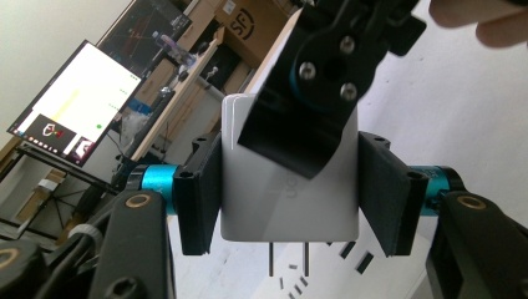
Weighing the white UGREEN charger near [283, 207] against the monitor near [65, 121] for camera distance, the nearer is the white UGREEN charger.
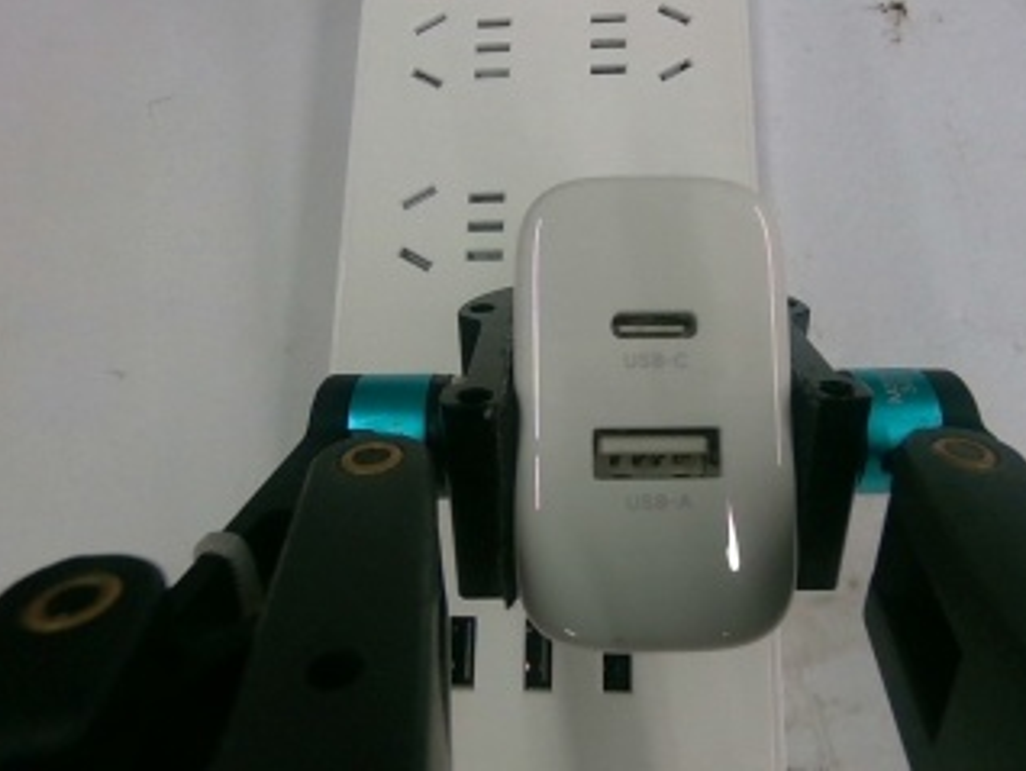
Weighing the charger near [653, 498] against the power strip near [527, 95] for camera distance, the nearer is the charger.
